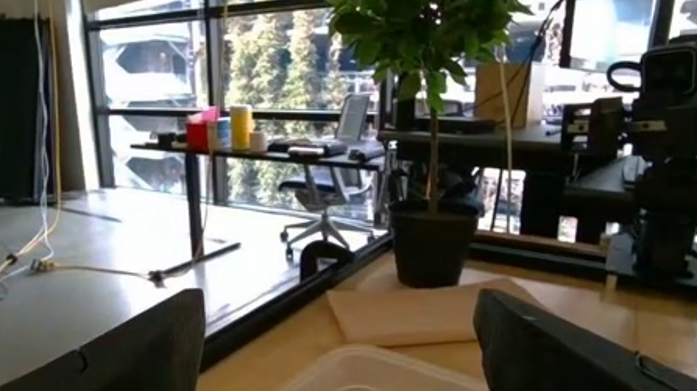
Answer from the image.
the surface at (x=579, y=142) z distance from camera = 0.61 m
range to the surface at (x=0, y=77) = 3.53 m
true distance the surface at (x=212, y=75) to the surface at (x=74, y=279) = 1.91 m
